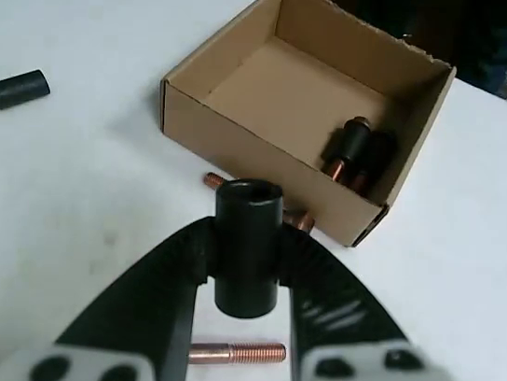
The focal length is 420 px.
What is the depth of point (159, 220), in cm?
25.5
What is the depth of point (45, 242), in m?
0.23
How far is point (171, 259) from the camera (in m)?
0.10
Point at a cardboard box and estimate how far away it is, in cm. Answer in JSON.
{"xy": [234, 138], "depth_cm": 25.5}
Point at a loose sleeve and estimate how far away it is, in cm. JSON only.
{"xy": [17, 89], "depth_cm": 27.4}
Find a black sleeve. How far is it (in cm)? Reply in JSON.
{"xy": [246, 245], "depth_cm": 11.3}
